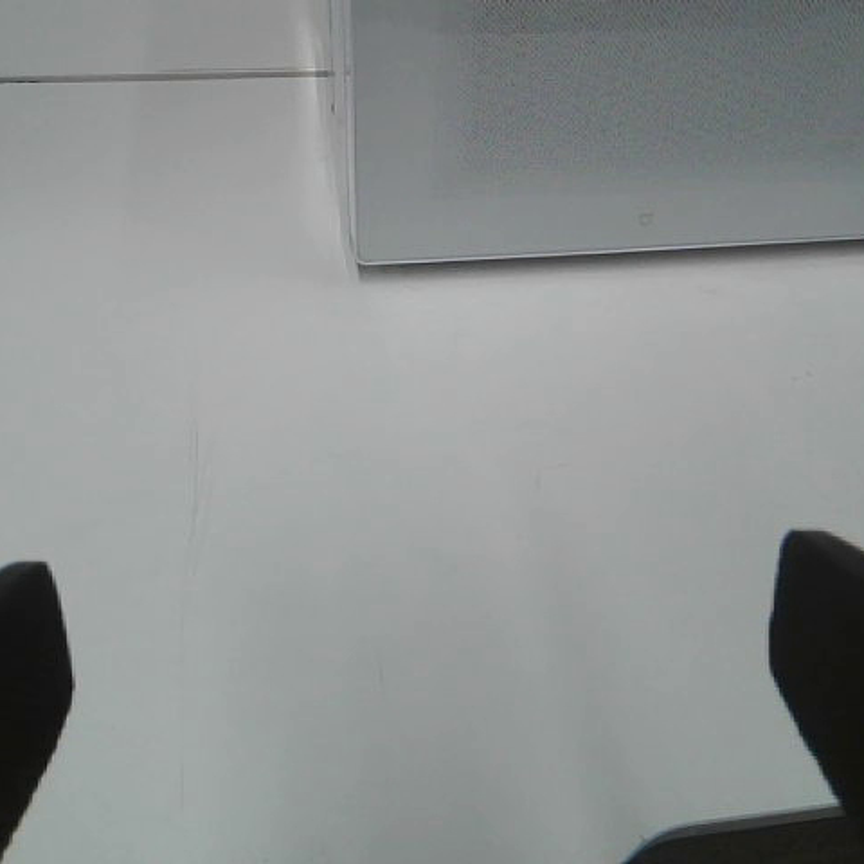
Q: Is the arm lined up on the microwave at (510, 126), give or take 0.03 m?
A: nope
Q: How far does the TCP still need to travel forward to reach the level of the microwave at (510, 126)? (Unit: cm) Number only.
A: 38.9
